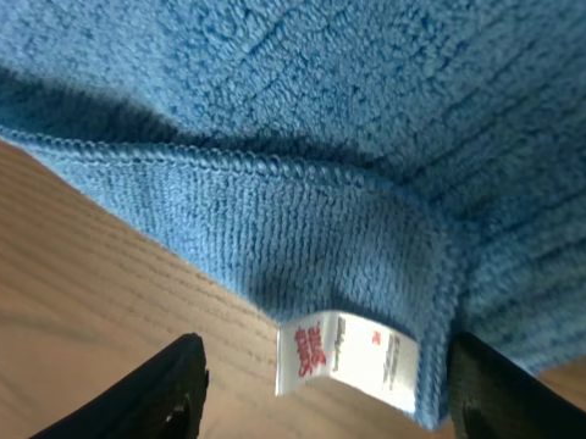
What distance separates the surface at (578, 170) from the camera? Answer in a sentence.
Measured from the camera, the surface at (578, 170) is 7.4cm away.
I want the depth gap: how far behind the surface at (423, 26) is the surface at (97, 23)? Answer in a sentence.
The surface at (97, 23) is more remote from the camera than the surface at (423, 26) by 2.8cm.
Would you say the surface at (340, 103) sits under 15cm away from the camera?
yes
